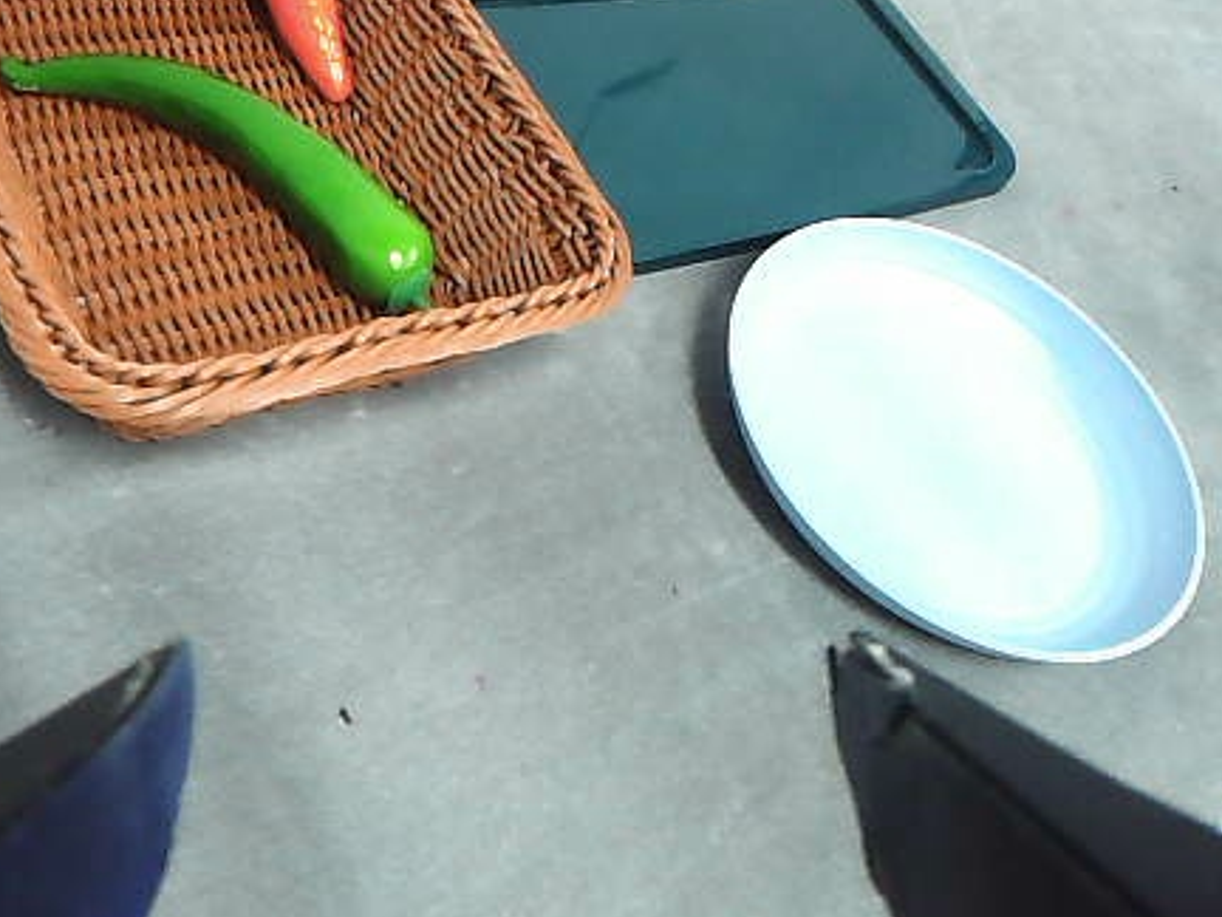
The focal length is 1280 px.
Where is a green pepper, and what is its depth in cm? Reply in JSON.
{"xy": [241, 154], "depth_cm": 43.2}
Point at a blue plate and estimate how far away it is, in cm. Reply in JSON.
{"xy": [971, 437], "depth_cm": 51.6}
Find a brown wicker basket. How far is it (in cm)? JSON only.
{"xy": [524, 165], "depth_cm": 44.1}
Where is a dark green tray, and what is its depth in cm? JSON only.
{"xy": [742, 91], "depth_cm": 59.6}
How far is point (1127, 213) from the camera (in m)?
0.652
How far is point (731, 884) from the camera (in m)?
0.374
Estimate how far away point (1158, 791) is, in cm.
44.7
